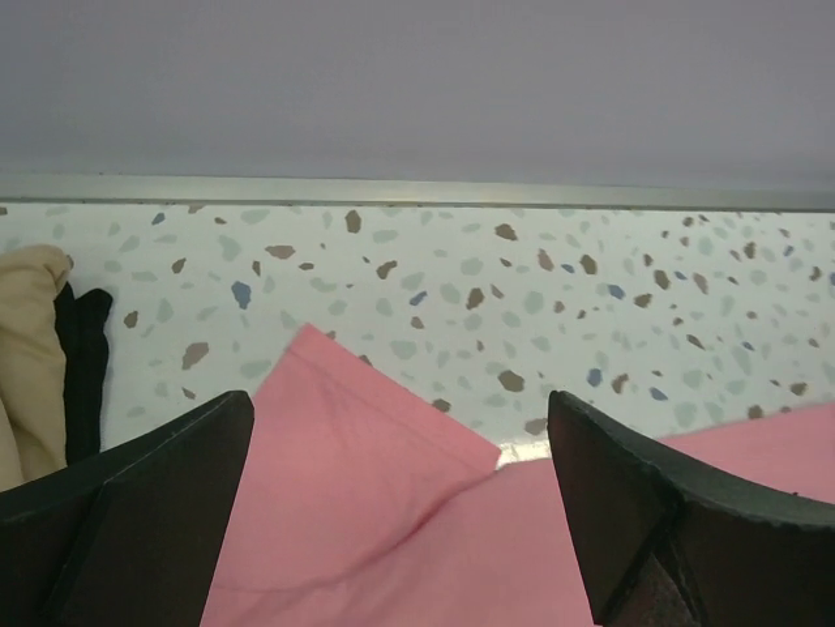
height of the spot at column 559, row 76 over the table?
Its height is 11 centimeters.
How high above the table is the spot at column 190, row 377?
Its height is 0 centimeters.
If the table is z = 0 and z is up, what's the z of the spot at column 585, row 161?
It's 2 centimeters up.
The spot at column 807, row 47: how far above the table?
It's 15 centimeters up.
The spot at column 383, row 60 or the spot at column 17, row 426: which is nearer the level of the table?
The spot at column 17, row 426 is lower.
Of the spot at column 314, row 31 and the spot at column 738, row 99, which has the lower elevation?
The spot at column 738, row 99 is lower.
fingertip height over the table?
I'd estimate 21 centimeters.
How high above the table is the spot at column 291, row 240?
It's 0 centimeters up.
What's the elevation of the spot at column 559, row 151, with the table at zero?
Its height is 3 centimeters.
